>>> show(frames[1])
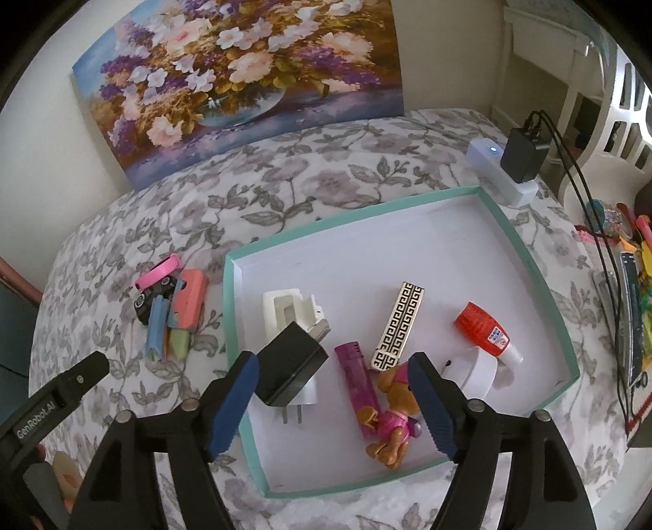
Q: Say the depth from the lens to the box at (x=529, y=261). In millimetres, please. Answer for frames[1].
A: approx. 187 mm
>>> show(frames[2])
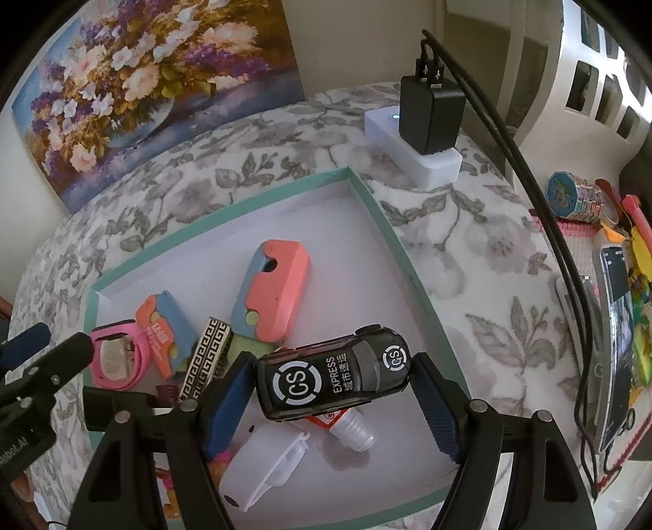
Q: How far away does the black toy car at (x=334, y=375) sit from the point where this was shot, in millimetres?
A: approx. 92 mm
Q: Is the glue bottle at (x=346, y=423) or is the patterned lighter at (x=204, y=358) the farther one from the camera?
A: the patterned lighter
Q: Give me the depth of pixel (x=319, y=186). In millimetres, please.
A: approx. 189 mm
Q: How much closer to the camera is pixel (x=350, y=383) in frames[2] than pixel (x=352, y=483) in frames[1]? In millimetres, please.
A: 54 mm
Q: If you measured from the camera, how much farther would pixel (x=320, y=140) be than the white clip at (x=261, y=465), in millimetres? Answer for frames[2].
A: approx. 160 mm
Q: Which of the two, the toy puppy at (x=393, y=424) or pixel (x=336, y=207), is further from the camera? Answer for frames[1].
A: pixel (x=336, y=207)
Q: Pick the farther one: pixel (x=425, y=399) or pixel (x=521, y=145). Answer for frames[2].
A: pixel (x=521, y=145)
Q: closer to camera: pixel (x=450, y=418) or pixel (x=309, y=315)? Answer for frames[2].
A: pixel (x=450, y=418)
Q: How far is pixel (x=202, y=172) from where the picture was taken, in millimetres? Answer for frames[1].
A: approx. 375 mm
